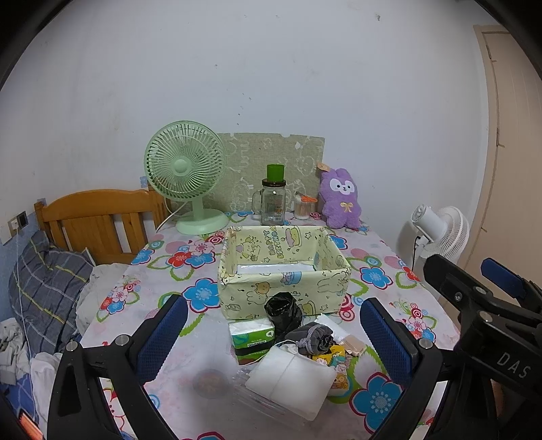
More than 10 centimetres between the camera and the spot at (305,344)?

yes

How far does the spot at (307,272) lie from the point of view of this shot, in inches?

Around 11.1 inches.

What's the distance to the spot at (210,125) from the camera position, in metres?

About 0.609 metres from the camera.

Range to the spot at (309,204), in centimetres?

The depth is 68.6 centimetres.

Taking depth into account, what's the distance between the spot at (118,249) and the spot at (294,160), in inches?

Estimated: 33.2 inches.

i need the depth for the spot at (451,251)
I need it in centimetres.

Roughly 57.8 centimetres from the viewpoint.

